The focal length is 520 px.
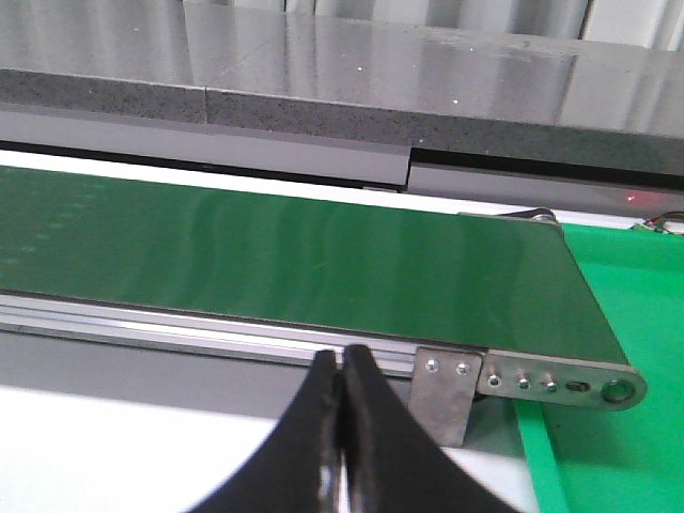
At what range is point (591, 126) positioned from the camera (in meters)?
0.53

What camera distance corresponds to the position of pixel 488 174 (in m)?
0.57

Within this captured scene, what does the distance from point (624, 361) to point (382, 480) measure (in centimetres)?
24.6

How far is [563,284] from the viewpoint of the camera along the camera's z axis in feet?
1.07

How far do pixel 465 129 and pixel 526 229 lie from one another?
183 millimetres

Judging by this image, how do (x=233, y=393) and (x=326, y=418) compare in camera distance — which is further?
(x=233, y=393)

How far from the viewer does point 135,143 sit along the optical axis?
594 mm

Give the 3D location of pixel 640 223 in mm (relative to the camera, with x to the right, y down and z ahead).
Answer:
(313, -21, 550)

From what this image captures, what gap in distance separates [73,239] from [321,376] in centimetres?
28.5

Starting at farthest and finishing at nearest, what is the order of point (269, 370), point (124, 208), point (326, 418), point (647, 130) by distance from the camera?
point (647, 130) → point (124, 208) → point (269, 370) → point (326, 418)

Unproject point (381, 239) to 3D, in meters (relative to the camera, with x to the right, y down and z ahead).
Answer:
(0.029, -0.003, 0.358)

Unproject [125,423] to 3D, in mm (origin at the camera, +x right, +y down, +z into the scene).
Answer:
(-122, 103, 303)

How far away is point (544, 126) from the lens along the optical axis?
20.67 inches

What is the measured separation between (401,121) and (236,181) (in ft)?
0.63

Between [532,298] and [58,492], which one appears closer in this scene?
[58,492]

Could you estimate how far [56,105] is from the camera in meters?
0.57

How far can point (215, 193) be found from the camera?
0.40 meters

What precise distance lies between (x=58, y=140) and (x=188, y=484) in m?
0.47

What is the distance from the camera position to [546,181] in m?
0.57

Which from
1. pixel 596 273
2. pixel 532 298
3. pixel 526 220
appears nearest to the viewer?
pixel 532 298

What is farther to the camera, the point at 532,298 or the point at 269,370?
the point at 269,370

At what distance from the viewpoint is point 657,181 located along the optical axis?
1.844 ft

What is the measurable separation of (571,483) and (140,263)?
0.27 meters
